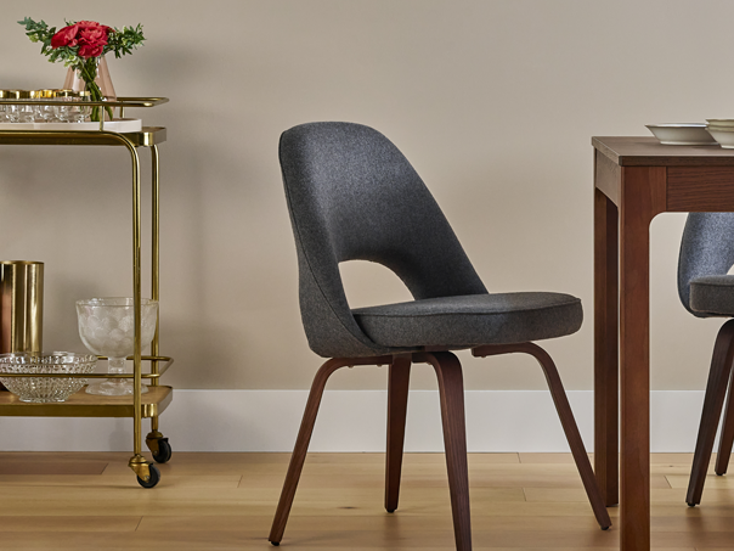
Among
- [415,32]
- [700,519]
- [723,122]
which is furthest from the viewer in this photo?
[415,32]

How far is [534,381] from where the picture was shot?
330 cm

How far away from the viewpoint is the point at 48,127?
9.93 feet

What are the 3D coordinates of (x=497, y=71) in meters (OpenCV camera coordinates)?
(0.31, -0.48, 3.25)

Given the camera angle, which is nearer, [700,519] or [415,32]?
[700,519]

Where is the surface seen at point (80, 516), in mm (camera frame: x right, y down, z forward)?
(-560, 474, 2780)

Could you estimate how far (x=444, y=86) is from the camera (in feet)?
10.7

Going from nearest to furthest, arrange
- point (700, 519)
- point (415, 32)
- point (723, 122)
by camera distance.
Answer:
1. point (723, 122)
2. point (700, 519)
3. point (415, 32)

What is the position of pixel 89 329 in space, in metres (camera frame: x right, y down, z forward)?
(-0.61, 0.12, 3.15)

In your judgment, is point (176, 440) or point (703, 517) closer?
point (703, 517)

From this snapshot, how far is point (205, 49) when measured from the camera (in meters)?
3.29

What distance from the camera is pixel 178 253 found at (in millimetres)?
3343

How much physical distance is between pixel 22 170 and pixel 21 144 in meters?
0.36

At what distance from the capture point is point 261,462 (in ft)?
10.6

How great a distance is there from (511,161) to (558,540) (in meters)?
1.05

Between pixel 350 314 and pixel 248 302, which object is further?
pixel 248 302

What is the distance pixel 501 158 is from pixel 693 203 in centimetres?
114

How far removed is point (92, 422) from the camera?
337cm

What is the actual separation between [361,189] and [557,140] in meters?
0.69

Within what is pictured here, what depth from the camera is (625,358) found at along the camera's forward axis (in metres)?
2.21

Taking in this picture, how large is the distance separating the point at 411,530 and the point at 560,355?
2.70ft

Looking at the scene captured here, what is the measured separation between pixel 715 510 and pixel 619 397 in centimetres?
33

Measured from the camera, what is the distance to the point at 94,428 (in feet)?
11.1
